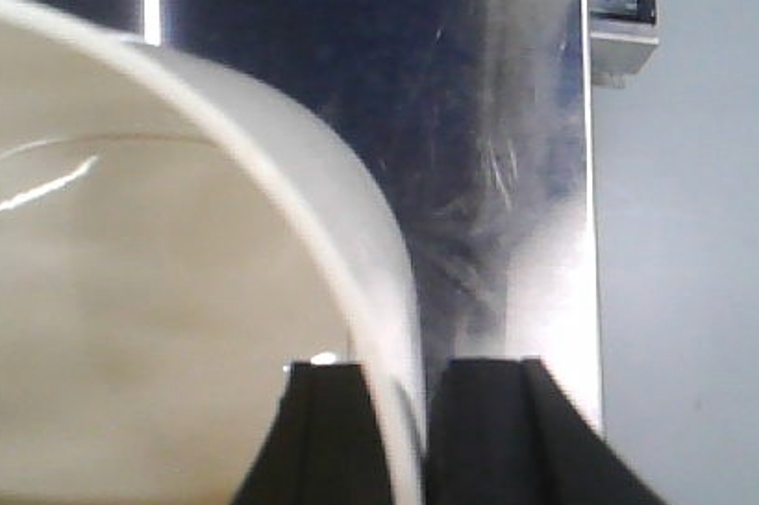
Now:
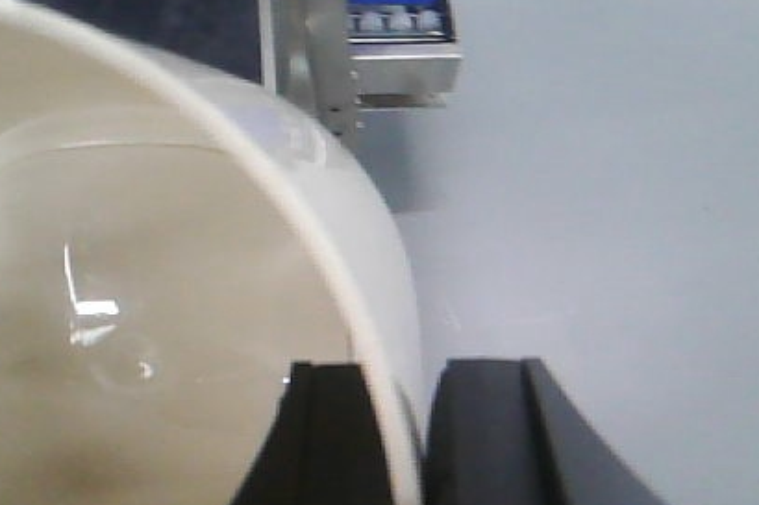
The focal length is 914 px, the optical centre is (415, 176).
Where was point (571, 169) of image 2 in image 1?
[747, 176]
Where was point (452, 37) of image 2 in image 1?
[649, 17]
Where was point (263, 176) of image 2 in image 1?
moved
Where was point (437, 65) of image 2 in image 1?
[629, 48]
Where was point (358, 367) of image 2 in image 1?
on the gripper
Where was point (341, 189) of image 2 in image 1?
moved
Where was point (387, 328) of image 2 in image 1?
moved
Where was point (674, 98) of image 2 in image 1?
out of view
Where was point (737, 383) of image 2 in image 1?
out of view
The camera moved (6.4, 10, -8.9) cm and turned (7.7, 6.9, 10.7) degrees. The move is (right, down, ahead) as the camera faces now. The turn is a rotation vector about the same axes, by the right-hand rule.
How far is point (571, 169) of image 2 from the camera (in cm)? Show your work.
Match in image 1: (747, 176)
Lens distortion: small
Corrected for the turn = (747, 176) rotated by (-7.7, -6.9, -10.7) degrees = (634, 247)
Parallax in y = 247 - 169 = 78 px
Pixels from centre = 247 - 176 = 71 px
Depth = (focal length * move down - pixels from centre * move ahead) / parallax = (914 * 10 - 71 * (-8.9)) / 78 = (9140 - (-631.9)) / 78 = 9771.9 / 78 = 125.3 cm
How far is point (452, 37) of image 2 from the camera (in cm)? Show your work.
Match in image 1: (649, 17)
Lens distortion: small
Corrected for the turn = (649, 17) rotated by (-7.7, -6.9, -10.7) degrees = (511, 114)
Parallax in y = 114 - 37 = 77 px
Pixels from centre = 114 - 176 = -62 px
Depth = (focal length * move down - pixels from centre * move ahead) / parallax = (914 * 10 - (-62) * (-8.9)) / 77 = (9140 - 551.8) / 77 = 8588.2 / 77 = 111.5 cm
